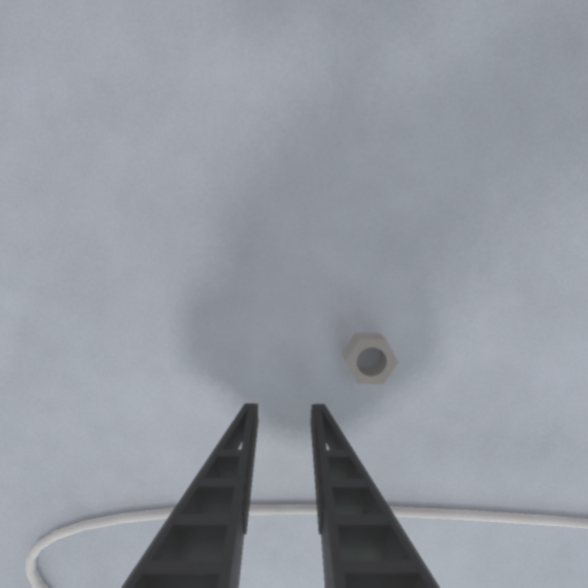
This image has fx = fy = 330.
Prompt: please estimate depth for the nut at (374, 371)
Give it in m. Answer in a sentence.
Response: The z-distance from the camera to the nut at (374, 371) is 0.117 m.

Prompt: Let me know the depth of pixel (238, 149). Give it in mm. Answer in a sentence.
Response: Pixel (238, 149) appears at a camera distance of 111 mm.

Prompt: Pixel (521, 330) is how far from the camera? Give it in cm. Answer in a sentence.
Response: Along the camera's viewing axis, pixel (521, 330) is 12.0 cm out.

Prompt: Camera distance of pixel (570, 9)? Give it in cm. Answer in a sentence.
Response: The distance between the lens and pixel (570, 9) is 10.5 cm.

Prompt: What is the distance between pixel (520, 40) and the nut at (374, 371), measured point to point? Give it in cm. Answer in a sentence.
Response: distance from pixel (520, 40) to the nut at (374, 371) is roughly 11.9 cm

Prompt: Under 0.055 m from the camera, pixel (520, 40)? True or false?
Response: false

